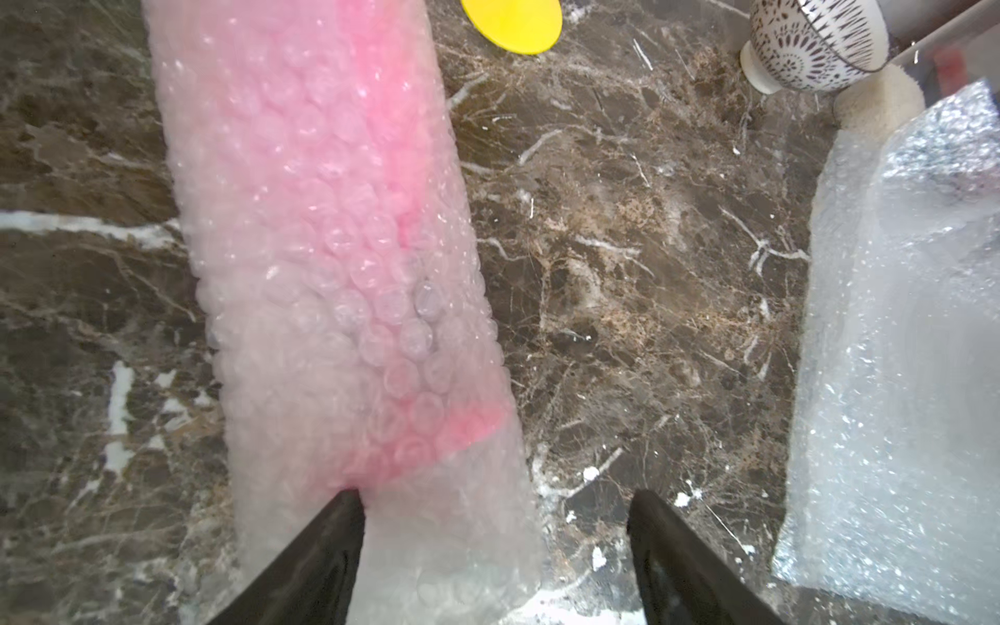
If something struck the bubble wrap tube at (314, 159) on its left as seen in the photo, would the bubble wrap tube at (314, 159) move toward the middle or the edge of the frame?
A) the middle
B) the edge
A
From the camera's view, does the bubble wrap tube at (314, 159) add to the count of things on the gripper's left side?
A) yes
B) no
A
